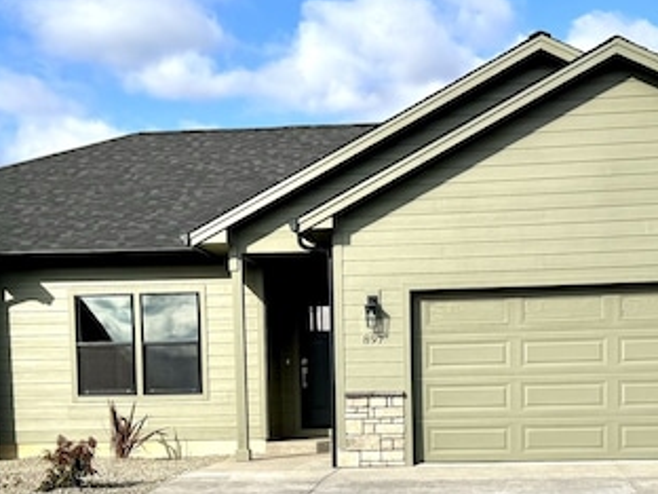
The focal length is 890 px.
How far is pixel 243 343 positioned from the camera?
1306cm

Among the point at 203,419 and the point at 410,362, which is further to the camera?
the point at 203,419

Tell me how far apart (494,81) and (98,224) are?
6653mm

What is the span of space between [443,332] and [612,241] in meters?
2.39

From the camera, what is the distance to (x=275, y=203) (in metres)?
12.8

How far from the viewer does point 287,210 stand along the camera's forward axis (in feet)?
42.7

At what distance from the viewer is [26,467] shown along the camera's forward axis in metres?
12.7

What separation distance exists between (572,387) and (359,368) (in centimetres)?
270

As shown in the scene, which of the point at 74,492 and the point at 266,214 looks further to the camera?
the point at 266,214

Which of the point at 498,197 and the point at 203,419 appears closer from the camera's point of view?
the point at 498,197

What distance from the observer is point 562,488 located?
9758 millimetres

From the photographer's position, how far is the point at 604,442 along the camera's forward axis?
37.4ft

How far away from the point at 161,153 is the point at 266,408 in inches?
249

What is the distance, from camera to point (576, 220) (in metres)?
11.4

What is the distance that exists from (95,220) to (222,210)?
81.9 inches

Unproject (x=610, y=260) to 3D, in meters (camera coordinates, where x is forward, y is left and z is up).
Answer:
(11.32, -3.52, -0.17)

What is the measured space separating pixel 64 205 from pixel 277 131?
4.77m

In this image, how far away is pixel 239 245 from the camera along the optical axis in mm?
12903

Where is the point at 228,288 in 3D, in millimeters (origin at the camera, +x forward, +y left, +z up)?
(13711, 1555, -637)

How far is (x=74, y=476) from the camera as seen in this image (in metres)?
11.0

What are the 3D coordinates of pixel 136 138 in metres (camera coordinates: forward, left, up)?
(18.38, 4.01, 2.25)
